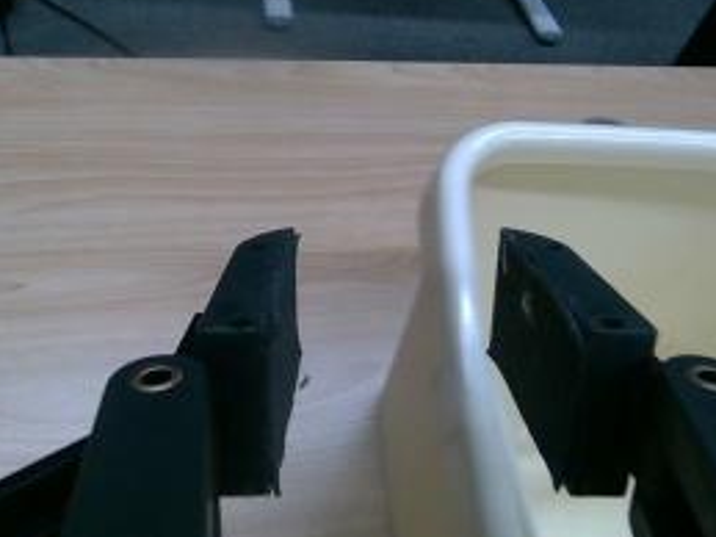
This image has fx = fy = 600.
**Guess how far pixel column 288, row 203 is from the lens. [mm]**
343

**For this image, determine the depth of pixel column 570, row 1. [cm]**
179.4

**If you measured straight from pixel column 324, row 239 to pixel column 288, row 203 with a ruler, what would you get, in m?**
0.032

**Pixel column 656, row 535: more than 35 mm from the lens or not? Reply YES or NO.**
YES

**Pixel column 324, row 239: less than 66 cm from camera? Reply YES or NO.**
YES

